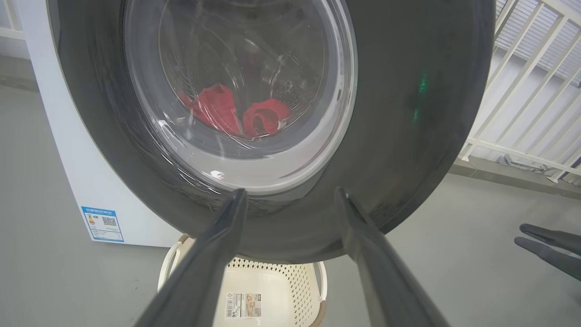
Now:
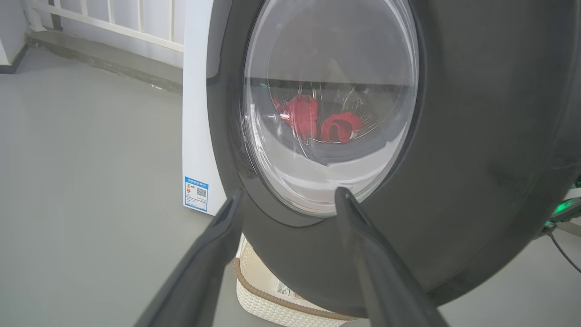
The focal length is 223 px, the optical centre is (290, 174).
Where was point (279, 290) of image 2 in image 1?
[229, 314]
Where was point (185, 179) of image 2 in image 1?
[82, 209]
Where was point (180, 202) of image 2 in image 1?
[87, 237]
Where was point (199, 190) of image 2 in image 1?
[105, 219]
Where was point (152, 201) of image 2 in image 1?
[46, 244]
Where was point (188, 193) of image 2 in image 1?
[93, 225]
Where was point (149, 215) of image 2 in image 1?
[44, 264]
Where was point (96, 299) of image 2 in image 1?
out of view
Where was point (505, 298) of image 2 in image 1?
[452, 252]
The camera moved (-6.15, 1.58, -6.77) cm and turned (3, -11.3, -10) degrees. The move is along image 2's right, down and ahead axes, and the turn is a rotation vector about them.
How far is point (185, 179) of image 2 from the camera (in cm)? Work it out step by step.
Same point in image 1: (82, 209)
Lens distortion: too large to triangulate
Depth by eye ≈ 56.3 cm
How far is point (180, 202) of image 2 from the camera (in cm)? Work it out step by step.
Same point in image 1: (87, 237)
Lens distortion: too large to triangulate
Depth by eye ≈ 62.2 cm
